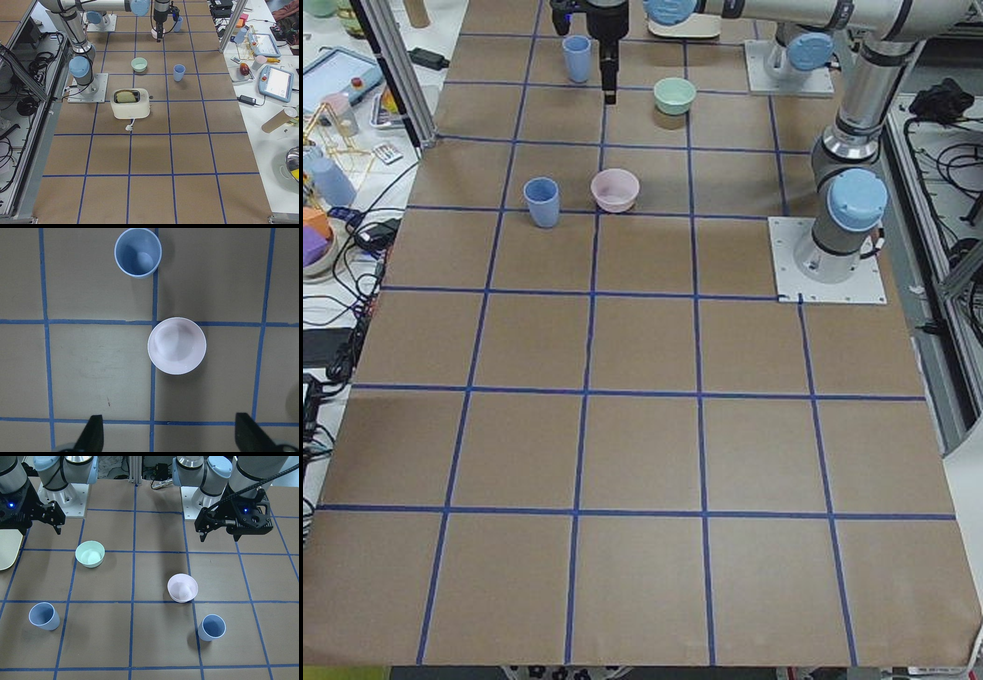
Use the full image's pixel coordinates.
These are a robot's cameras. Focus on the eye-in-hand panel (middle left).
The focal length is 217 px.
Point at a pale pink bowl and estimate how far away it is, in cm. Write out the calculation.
Position in the image: (176, 345)
Endpoints: (147, 345), (206, 345)
Apparent span = 206 - 147 = 59 px
True span ≈ 12.1 cm
Depth = focal length * true span / apparent span = 217 * 12.1 / 59 = 44.5 cm
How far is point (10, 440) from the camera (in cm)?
52.7
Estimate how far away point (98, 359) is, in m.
0.493
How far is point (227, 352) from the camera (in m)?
0.488
